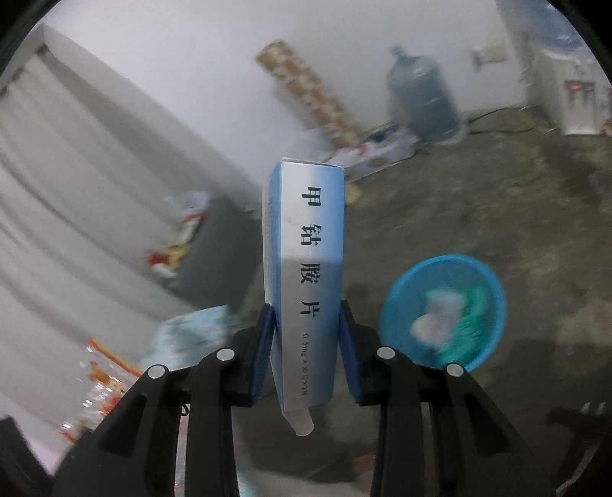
<question>please estimate depth for the point at [233, 183]
Use a full sentence.</question>
<answer>The camera depth at the point at [233, 183] is 1.291m.</answer>
<question>please estimate depth for the point at [238, 356]
Use a full sentence.</question>
<answer>The camera depth at the point at [238, 356] is 0.078m.</answer>
<question>please estimate depth for the point at [391, 65]
Use a full sentence.</question>
<answer>The camera depth at the point at [391, 65] is 0.790m.</answer>
<question>please estimate depth for the point at [344, 71]
Use a full sentence.</question>
<answer>The camera depth at the point at [344, 71] is 0.919m.</answer>
